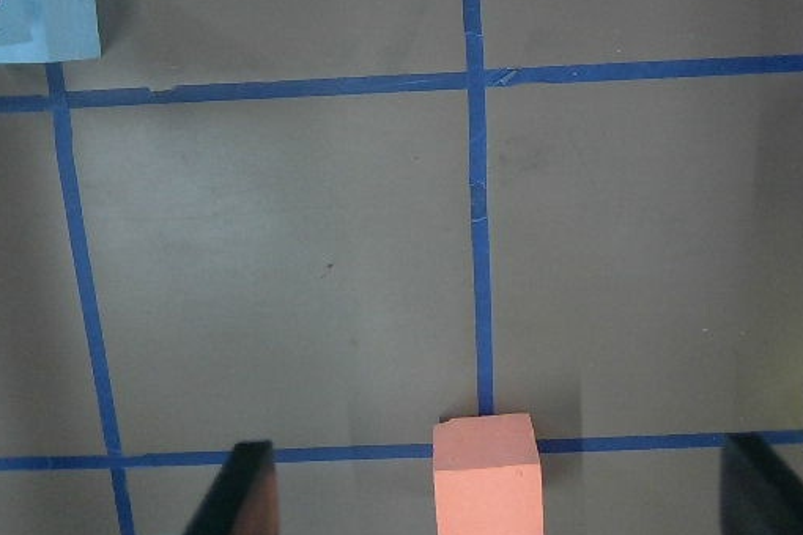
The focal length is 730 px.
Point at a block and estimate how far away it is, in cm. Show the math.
Position in the image: (487, 464)
Endpoints: (434, 489), (541, 483)
Size in the image = √((541 - 434)² + (489 - 483)²) = 107 px
True size ≈ 6.0 cm
Distance = focal length × true size / size in the image = 730 × 6.0 / 107 = 40.9 cm
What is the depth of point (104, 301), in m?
0.457
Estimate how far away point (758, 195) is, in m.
0.434
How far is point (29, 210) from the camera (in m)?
0.444
